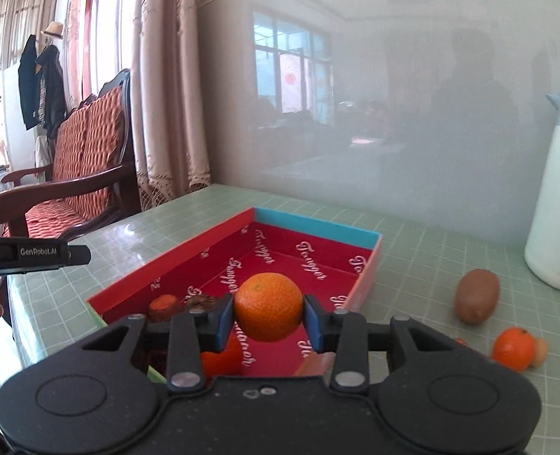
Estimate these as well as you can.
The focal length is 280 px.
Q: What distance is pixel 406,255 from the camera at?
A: 33.5 cm
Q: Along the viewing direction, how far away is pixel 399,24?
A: 34.6 cm
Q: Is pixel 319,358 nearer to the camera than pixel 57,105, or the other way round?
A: pixel 319,358
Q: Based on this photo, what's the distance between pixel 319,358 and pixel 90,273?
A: 31.7 cm
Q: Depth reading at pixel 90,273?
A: 30.4 cm
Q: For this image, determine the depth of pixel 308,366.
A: 12.9 cm
